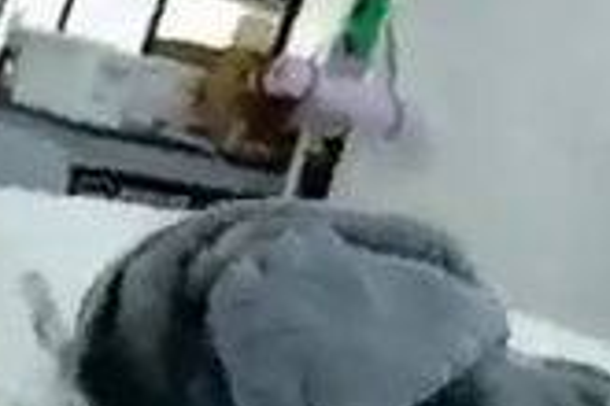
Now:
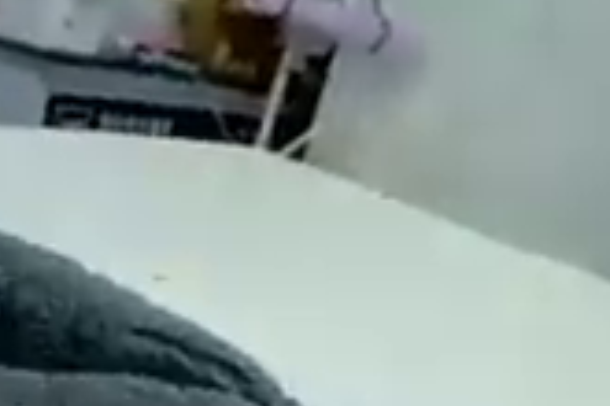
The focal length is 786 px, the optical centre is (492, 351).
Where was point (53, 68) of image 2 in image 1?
[74, 138]
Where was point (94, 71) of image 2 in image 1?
[115, 144]
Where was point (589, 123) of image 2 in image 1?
[598, 211]
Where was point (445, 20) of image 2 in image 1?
[457, 107]
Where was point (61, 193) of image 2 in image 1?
hidden
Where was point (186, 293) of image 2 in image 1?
hidden
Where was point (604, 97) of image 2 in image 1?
out of view
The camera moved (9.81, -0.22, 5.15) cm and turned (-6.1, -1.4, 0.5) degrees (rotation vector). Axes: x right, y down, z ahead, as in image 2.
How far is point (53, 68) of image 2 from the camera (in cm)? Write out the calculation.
Same point in image 1: (74, 138)
Lens distortion: too large to triangulate
Estimated depth ~ 187.1 cm
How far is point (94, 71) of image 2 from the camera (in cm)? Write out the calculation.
Same point in image 1: (115, 144)
Lens distortion: too large to triangulate
Estimated depth ~ 200.3 cm
